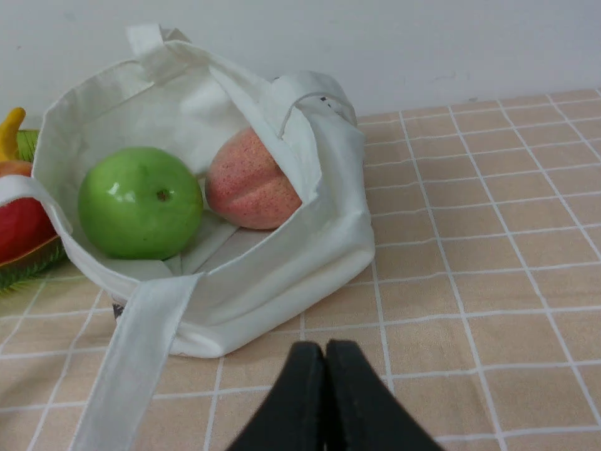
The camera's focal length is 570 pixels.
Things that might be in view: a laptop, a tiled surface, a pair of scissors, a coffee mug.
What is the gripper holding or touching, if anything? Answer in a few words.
Nothing, as far as can be seen.
how far away is the bag at (281, 282) from the surface at (347, 171)
(Unit: mm) Roughly is fine.
76
Report the depth value at the surface at (397, 217). (Unit: mm) Roughly is fine.
435
The bag at (281, 282): less than 500mm from camera?
yep
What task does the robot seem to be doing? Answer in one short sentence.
It seems to be moving produce into or out of a container.
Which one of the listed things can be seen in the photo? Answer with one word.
Surface
